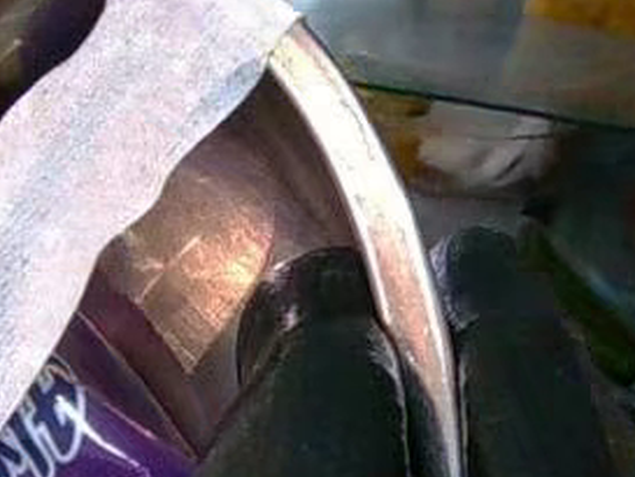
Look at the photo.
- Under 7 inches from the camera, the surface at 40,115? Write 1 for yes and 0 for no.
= 1
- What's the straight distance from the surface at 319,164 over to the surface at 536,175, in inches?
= 19.0
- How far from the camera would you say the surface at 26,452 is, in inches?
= 4.1
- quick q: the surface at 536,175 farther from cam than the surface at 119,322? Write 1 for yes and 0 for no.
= 1
